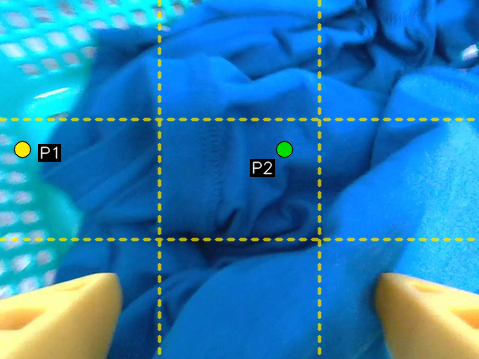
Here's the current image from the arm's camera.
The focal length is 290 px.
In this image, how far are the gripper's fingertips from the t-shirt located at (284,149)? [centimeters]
6.3
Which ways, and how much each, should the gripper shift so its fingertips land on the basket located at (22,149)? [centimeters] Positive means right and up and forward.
(-12.5, +1.7, +8.4)
